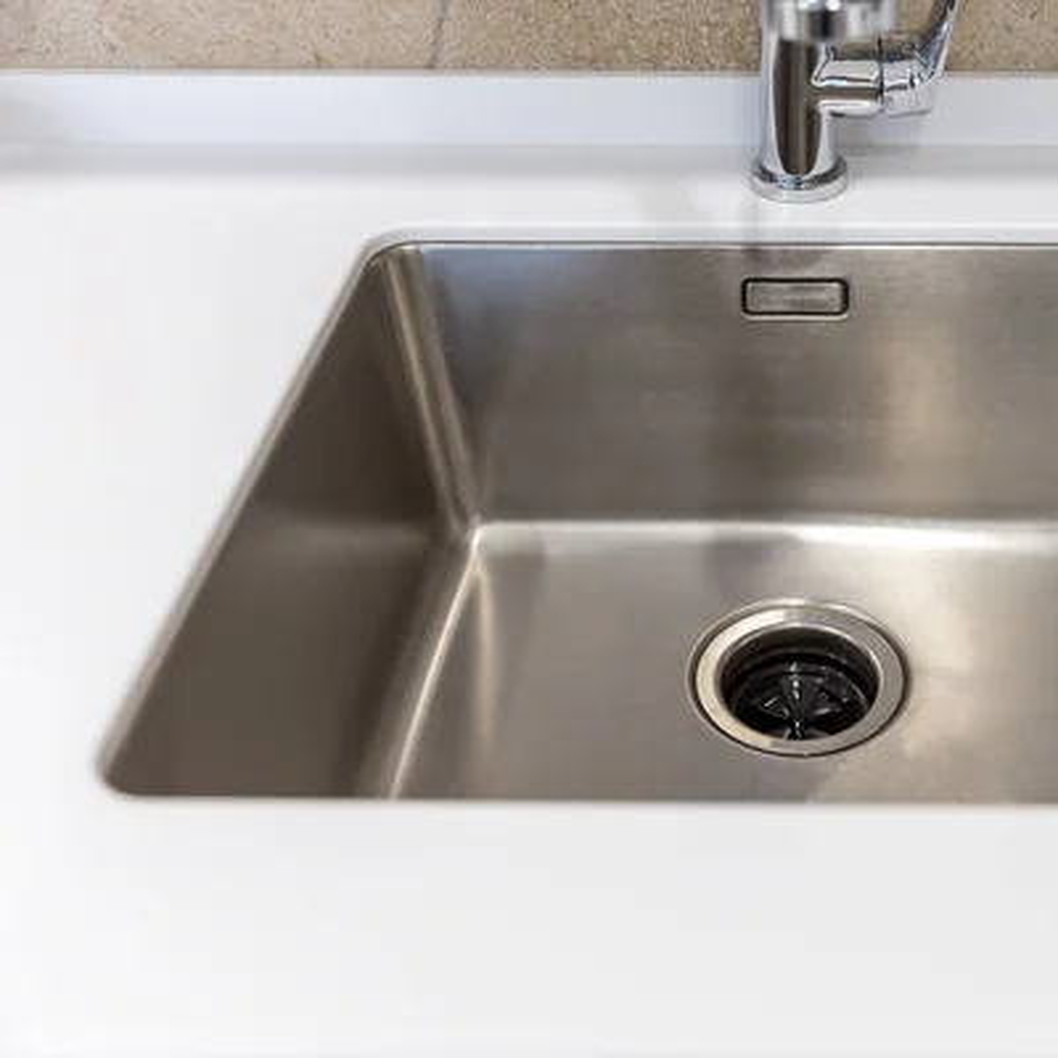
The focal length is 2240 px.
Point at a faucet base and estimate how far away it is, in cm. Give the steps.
Location: (800, 183)
Edge pixels: (749, 183), (847, 183)
Size in the image = 847 - 749 = 98 px
Actual size ≈ 5.4 cm
Distance = focal length × actual size / size in the image = 2240 × 5.4 / 98 = 123.4 cm
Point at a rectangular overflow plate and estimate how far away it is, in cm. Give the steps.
Location: (797, 300)
Edge pixels: (744, 300), (847, 300)
Size in the image = 847 - 744 = 103 px
Actual size ≈ 5.7 cm
Distance = focal length × actual size / size in the image = 2240 × 5.7 / 103 = 124.0 cm
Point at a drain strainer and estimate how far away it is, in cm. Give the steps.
Location: (797, 678)
Edge pixels: (691, 675), (903, 681)
Size in the image = √((903 - 691)² + (681 - 675)²) = 212 px
Actual size ≈ 11.8 cm
Distance = focal length × actual size / size in the image = 2240 × 11.8 / 212 = 124.7 cm
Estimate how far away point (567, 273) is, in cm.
123.2
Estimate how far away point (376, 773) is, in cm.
116.2
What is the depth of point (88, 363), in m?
1.104
